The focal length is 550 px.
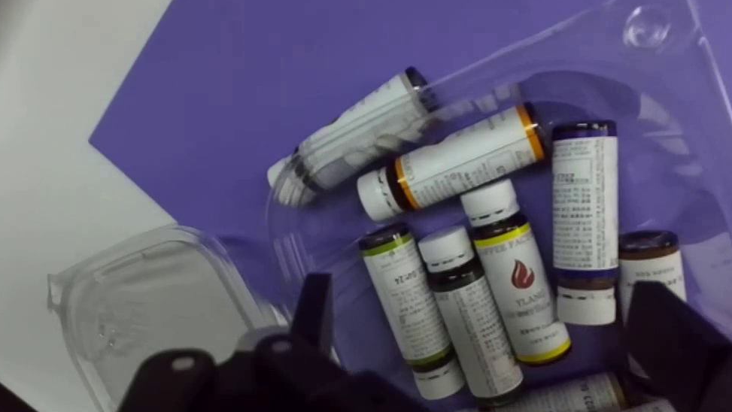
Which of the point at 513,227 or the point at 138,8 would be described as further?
the point at 138,8

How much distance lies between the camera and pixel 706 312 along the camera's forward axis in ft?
0.74

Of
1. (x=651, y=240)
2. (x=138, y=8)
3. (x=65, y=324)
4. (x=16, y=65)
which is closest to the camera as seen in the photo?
(x=651, y=240)

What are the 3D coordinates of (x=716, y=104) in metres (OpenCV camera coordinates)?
(0.137, -0.039, 0.214)

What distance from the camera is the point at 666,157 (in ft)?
0.72

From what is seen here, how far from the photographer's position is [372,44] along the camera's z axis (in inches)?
9.56

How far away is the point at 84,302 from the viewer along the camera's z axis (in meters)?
0.30

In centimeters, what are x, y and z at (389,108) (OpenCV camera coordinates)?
(0.9, -3.8, 22.0)

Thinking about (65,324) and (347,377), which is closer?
(347,377)

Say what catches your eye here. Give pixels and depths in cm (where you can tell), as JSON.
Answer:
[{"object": "yellow-banded bottle", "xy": [516, 285], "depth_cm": 22.1}, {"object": "clear box", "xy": [647, 28]}, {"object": "dark-necked bottle", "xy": [478, 329], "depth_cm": 22.8}, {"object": "green-banded bottle", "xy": [408, 298], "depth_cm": 23.5}]

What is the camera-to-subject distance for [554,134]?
217 mm

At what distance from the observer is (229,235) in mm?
276

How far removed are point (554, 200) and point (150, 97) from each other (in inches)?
7.65

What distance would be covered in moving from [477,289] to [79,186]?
0.21 meters

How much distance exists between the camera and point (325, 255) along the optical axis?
0.864 feet

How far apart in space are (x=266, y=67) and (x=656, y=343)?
0.638 feet

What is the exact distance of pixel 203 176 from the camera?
27.4 cm

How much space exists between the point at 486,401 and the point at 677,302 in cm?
12.0
